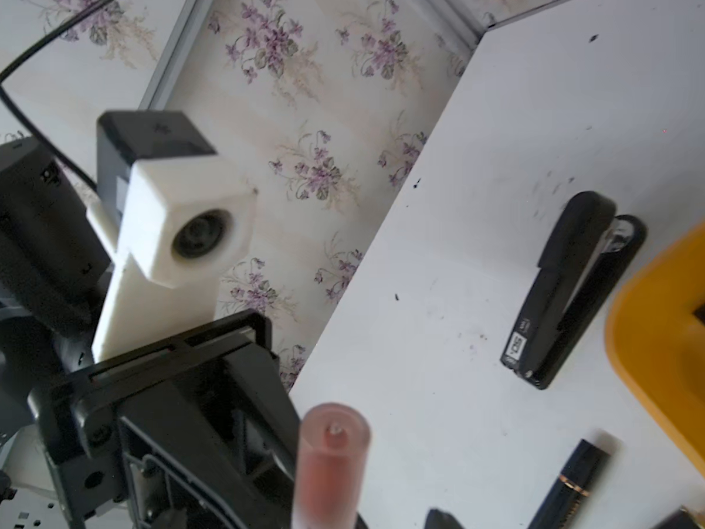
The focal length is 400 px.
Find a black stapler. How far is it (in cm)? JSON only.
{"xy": [604, 236], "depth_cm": 31.5}
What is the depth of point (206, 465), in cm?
12.5
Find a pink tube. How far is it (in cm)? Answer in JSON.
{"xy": [335, 436], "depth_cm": 9.7}
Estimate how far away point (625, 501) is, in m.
0.267
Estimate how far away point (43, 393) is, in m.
0.136
